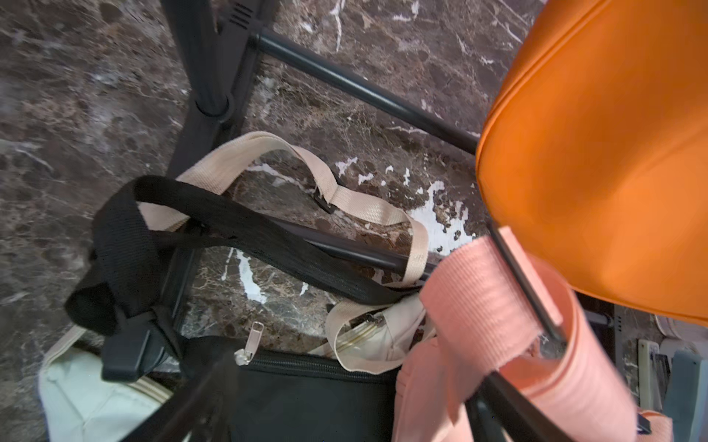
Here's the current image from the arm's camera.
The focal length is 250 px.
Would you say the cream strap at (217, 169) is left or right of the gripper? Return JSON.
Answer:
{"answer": "left"}
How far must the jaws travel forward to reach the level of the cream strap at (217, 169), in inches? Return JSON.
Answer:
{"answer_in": 4.7}
